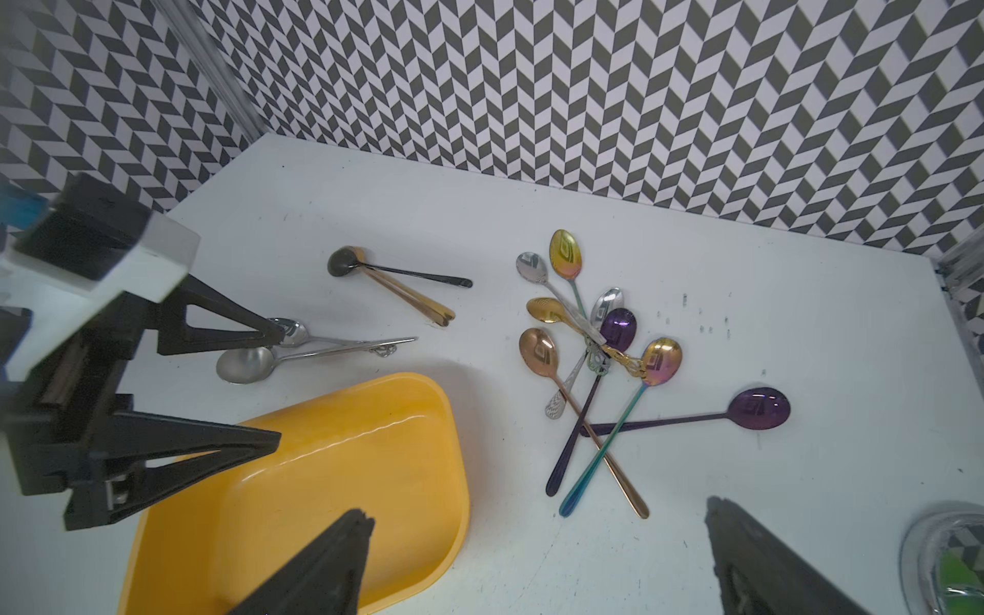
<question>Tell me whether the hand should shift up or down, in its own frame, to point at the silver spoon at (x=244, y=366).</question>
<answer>The gripper should go down.</answer>
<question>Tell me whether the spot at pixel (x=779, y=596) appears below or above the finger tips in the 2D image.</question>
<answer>The spot at pixel (x=779, y=596) appears below the finger tips in the 2D image.</answer>
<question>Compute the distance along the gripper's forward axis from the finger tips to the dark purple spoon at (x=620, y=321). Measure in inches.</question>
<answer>About 11.7 in along the axis.</answer>
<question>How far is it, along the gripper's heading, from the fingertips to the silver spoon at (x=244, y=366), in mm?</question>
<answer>264 mm ahead.</answer>
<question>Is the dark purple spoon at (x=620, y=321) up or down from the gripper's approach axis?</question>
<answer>It's down in the gripper's frame.</answer>
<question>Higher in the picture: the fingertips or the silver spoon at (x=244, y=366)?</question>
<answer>In the picture, the silver spoon at (x=244, y=366) appears higher than the fingertips.</answer>
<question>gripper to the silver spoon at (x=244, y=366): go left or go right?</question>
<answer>That's left.</answer>
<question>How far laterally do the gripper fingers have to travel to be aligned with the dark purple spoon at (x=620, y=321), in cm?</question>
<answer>Probably 12.0 cm to the right.</answer>
